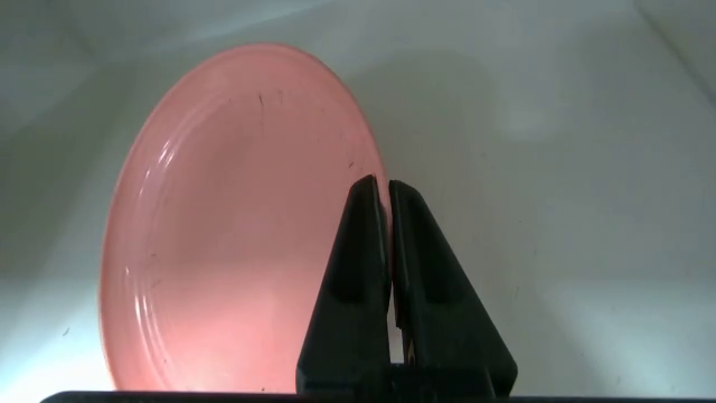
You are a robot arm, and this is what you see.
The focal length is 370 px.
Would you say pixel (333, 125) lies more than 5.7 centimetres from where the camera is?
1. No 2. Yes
2
